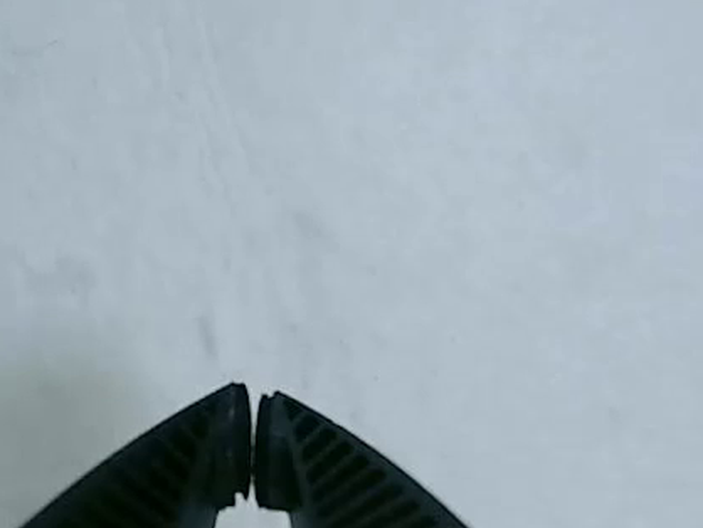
**The surface at column 140, row 313 closer than 400 mm to the lens?
A. No
B. Yes**
B.

**Can you measure the surface at column 93, row 399 to the surface at column 409, row 170?
A. 70 mm
B. 106 mm**
B.

**From this vantage point, how far off is the surface at column 644, row 135?
A. 218 mm
B. 144 mm**
A.

**How far does the surface at column 83, row 126 sit from the surface at column 404, row 285?
A. 46 mm
B. 101 mm**
B.

**Calculate the distance from the surface at column 644, row 135 to the surface at column 74, row 10.
A. 83 mm
B. 164 mm**
B.

**Depth reading at the surface at column 409, row 170?
A. 355 mm
B. 214 mm**
B.

**What depth does the camera see the surface at column 83, row 126 at?
A. 214 mm
B. 58 mm
C. 111 mm**
A.

